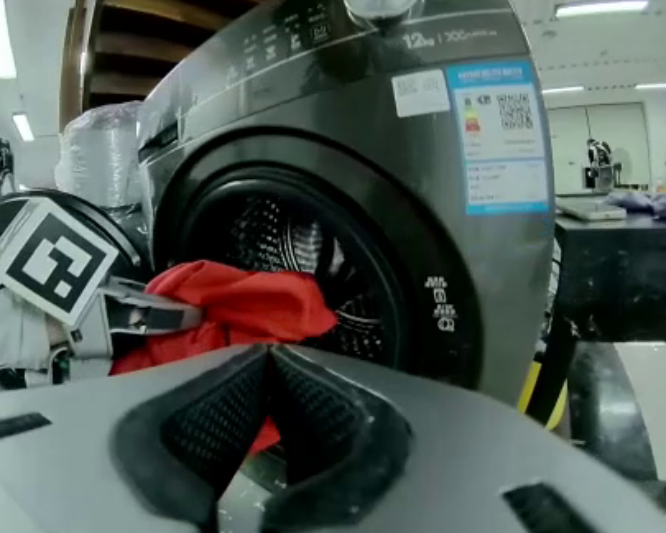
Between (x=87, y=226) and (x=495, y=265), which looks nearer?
(x=495, y=265)

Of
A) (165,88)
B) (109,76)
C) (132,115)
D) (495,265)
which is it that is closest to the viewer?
(495,265)

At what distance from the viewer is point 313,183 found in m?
0.224

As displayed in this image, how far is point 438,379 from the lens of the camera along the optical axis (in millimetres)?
231

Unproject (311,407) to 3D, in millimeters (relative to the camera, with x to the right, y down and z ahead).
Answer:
(-6, 53, 91)

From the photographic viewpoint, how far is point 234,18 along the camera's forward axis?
3.522 ft

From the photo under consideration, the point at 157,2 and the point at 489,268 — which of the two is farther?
the point at 157,2

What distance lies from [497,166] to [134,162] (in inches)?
39.61

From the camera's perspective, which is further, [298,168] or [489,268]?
[298,168]

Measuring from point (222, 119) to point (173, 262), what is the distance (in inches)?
10.59

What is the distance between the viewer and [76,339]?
4.48 inches

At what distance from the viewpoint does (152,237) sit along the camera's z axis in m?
0.360

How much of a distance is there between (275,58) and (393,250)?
0.213m

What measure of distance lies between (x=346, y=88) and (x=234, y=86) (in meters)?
0.131

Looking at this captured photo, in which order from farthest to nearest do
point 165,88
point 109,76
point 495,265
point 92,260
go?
point 109,76
point 165,88
point 495,265
point 92,260

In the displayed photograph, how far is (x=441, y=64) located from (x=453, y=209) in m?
0.107

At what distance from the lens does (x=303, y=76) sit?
0.180 meters

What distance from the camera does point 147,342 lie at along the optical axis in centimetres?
18.8

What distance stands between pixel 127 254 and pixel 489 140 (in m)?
0.493

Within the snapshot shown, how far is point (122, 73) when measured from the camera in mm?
894

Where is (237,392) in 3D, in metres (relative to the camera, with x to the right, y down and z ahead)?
(-0.034, 0.049, 0.086)

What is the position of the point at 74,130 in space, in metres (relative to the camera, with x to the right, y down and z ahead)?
(-0.917, -0.462, 0.500)

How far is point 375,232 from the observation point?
215 millimetres
